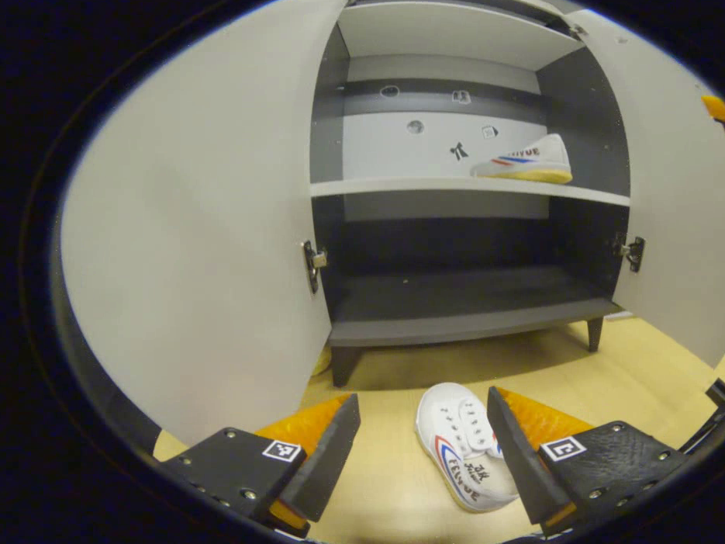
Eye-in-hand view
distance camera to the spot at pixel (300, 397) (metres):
0.206
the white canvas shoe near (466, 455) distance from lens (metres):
0.179
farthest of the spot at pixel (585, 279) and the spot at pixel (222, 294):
spot at pixel (585, 279)
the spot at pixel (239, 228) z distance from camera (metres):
0.156
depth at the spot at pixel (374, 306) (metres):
0.378
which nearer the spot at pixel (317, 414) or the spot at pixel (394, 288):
spot at pixel (317, 414)
